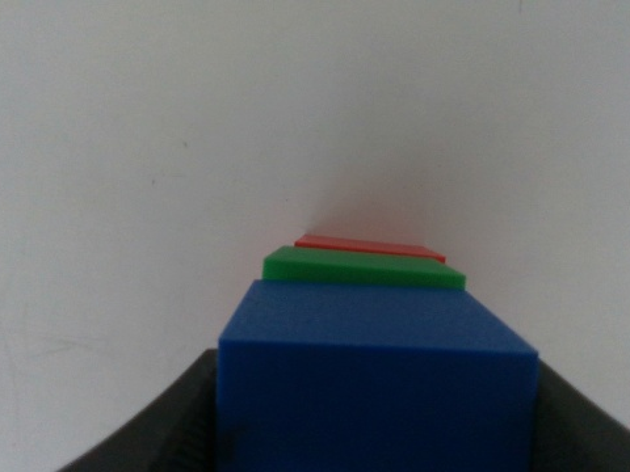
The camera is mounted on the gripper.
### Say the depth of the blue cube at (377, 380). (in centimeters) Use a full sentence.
The blue cube at (377, 380) lies at roughly 10.1 cm from the camera.

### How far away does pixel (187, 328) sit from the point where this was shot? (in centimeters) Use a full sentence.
The camera is separated from pixel (187, 328) by 24.1 cm.

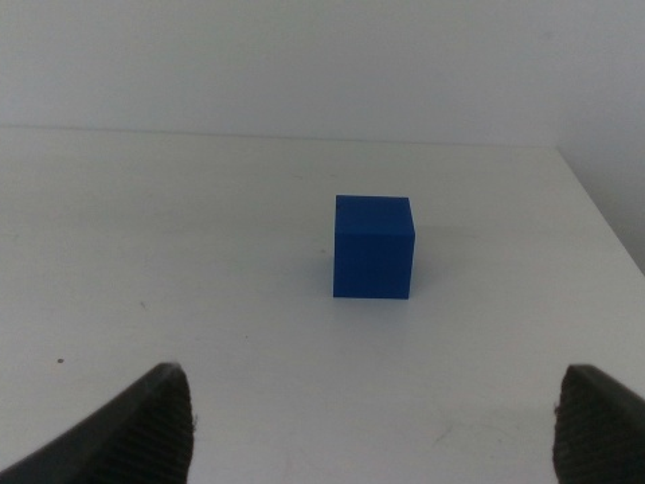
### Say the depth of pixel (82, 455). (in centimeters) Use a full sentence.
Pixel (82, 455) lies at roughly 8.2 cm from the camera.

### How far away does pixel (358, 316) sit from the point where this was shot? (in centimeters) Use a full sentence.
The camera is separated from pixel (358, 316) by 38.7 cm.

